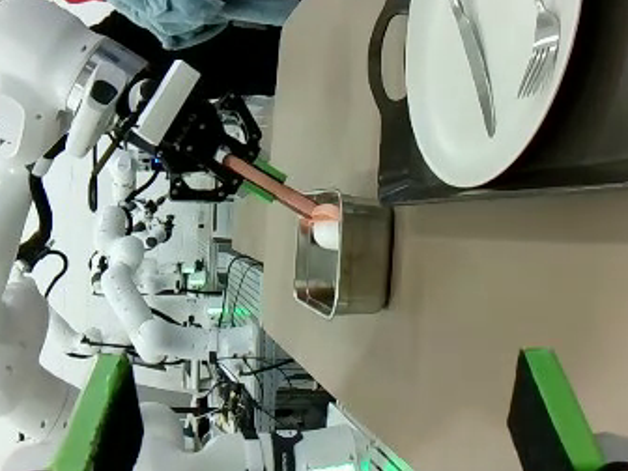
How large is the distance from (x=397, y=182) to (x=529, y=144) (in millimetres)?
199

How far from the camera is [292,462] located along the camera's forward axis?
1097 millimetres

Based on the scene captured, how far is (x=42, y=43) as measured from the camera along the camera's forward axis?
2.008ft

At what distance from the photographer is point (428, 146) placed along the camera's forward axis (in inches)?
20.58

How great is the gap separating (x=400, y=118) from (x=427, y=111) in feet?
0.253

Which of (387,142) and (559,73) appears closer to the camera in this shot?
(559,73)

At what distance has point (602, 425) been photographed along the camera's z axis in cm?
33.7

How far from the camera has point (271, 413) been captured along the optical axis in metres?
2.178

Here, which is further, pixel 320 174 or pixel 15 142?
pixel 320 174

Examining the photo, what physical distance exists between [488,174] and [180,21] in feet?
6.143

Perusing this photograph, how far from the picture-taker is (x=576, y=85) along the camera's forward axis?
0.370 m

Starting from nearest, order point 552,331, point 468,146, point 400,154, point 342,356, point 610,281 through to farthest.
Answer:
point 610,281, point 552,331, point 468,146, point 400,154, point 342,356

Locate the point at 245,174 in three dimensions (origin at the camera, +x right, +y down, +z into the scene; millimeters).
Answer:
(-70, -61, 689)

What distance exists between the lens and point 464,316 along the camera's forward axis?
50.3cm

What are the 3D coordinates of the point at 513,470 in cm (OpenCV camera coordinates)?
(12.9, 15.6, 41.8)

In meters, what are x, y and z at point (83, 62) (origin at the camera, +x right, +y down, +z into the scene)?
(-0.223, -0.163, 0.613)

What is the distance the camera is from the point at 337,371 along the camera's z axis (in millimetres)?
803

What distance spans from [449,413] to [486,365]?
7.0cm

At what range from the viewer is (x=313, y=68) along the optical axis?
39.62 inches

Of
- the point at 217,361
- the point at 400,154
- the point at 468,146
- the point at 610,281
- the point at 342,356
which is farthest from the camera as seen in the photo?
the point at 217,361

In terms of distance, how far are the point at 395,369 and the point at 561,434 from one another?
0.527m

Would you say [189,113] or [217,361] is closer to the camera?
[189,113]

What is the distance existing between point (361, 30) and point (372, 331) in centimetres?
35.6
